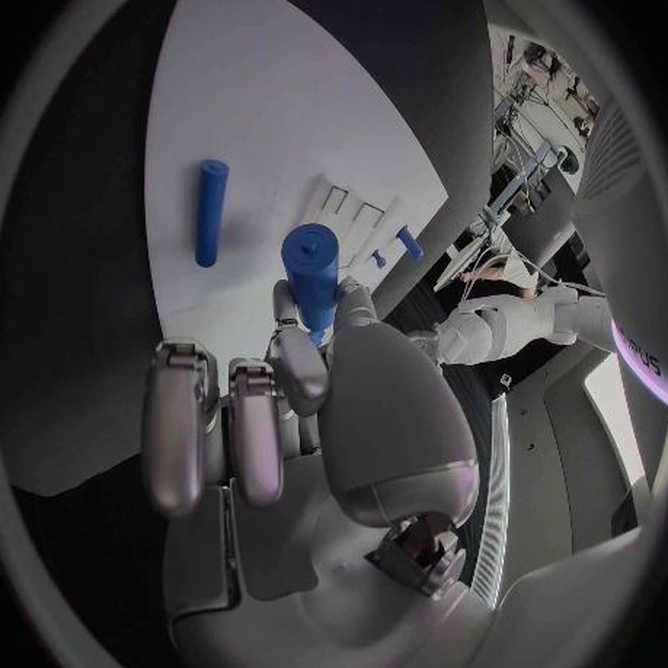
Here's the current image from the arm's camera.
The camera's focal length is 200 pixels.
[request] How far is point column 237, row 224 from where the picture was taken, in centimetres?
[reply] 11.5 centimetres.
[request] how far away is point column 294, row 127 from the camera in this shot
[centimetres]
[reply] 8.9 centimetres.
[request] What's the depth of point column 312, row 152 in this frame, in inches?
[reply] 4.3 inches.
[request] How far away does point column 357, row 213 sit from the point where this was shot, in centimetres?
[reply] 15.9 centimetres.
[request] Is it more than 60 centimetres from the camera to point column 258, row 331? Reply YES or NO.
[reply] NO.
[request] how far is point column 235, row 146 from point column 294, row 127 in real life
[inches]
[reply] 1.4 inches.
